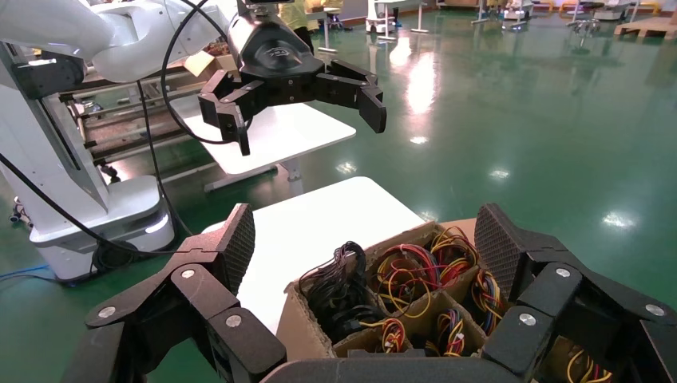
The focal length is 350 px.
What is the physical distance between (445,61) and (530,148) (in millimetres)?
2514

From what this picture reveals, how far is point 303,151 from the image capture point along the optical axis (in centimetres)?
135.9

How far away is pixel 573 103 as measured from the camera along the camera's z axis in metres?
3.188

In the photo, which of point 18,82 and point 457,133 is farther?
point 457,133

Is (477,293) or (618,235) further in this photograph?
(618,235)

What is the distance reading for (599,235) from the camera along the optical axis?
5.716ft

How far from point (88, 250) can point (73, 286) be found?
0.697 ft

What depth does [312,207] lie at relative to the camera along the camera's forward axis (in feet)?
3.367

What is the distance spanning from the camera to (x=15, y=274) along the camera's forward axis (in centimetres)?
172.0

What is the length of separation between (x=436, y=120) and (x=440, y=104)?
1.283 feet

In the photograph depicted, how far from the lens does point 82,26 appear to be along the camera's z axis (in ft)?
1.453

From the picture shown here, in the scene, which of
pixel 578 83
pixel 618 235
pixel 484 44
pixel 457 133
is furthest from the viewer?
pixel 484 44

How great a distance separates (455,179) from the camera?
224.0 cm

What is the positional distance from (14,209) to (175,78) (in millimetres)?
1371

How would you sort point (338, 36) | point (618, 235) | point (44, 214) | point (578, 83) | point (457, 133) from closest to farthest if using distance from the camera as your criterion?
point (44, 214), point (618, 235), point (457, 133), point (578, 83), point (338, 36)

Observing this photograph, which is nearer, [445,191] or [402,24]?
[445,191]

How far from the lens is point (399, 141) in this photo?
107.44 inches

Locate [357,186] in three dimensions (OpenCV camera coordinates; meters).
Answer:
(0.051, -0.028, 1.112)

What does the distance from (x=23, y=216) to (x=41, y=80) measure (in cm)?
138.6

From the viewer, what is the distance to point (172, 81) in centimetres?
203.6

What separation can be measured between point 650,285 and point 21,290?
283.7 centimetres

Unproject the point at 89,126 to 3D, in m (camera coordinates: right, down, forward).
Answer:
(-1.555, -0.424, 2.132)

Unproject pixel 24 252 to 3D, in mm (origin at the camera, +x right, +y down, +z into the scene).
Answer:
(-1708, 310, 1858)
